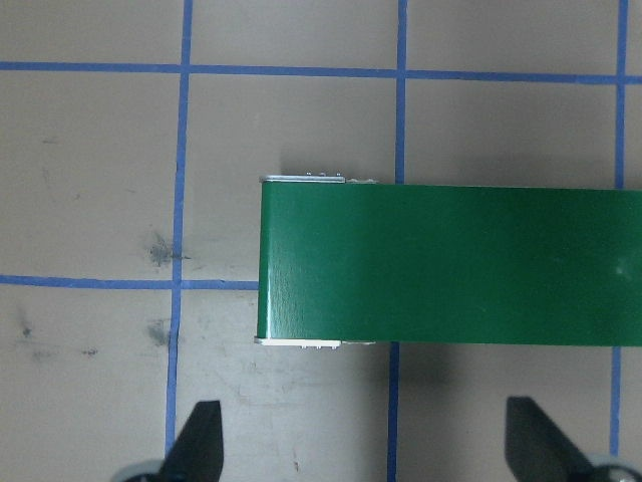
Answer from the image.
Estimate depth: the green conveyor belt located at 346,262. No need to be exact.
About 440 mm.

